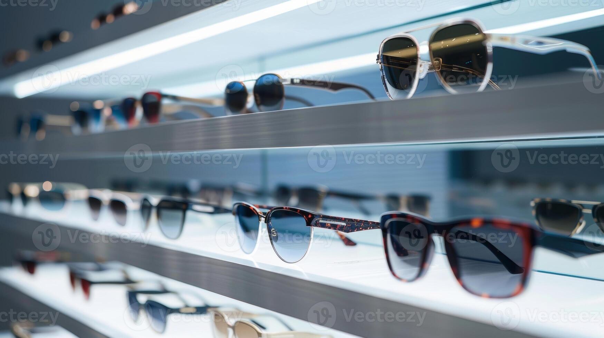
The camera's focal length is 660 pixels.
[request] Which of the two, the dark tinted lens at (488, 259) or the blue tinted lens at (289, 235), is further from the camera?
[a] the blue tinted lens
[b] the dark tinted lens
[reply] a
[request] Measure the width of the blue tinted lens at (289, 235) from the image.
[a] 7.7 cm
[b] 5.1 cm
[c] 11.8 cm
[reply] b
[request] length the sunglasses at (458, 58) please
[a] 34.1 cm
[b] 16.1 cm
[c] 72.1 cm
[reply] b
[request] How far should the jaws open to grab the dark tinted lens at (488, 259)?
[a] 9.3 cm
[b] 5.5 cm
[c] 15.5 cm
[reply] b
